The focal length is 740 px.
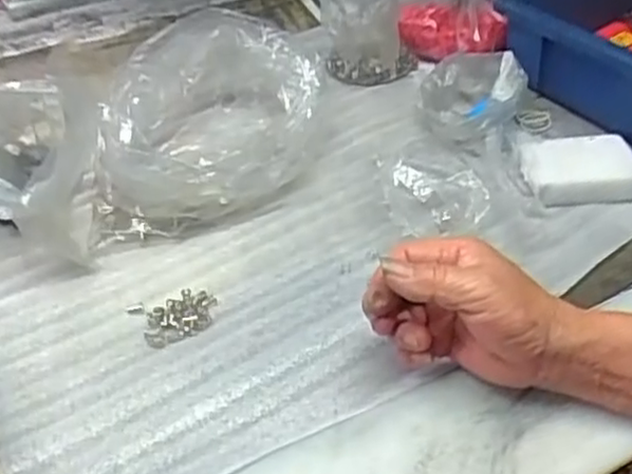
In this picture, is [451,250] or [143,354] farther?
[143,354]

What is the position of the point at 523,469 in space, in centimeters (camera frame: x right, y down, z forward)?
(10.7, 12.0, 37.5)

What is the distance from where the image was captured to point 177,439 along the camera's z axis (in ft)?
1.330

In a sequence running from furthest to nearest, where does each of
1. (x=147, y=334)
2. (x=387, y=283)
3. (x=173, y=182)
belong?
(x=173, y=182) > (x=147, y=334) > (x=387, y=283)

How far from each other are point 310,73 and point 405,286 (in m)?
0.295

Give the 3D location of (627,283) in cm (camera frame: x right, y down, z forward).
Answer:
(20.5, 3.1, 48.7)

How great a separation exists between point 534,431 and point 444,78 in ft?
1.137

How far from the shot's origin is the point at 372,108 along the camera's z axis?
2.205ft

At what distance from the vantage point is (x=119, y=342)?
464mm

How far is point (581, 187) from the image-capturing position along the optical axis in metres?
0.539

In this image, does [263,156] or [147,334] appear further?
[263,156]

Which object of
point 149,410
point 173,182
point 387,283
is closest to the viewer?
point 387,283

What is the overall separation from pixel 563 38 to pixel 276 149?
0.264 m

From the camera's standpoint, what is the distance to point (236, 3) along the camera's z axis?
869 mm

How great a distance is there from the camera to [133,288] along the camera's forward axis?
0.501 m

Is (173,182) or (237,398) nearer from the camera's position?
(237,398)

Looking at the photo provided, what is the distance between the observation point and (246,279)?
0.506m

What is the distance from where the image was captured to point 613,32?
74.4 centimetres

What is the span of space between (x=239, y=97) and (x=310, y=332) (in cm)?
29.7

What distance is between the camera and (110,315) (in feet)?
1.597

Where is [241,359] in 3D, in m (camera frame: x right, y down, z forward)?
(-0.045, 0.075, 0.447)

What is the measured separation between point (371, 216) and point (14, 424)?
27.9cm

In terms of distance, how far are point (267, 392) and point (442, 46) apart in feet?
1.396
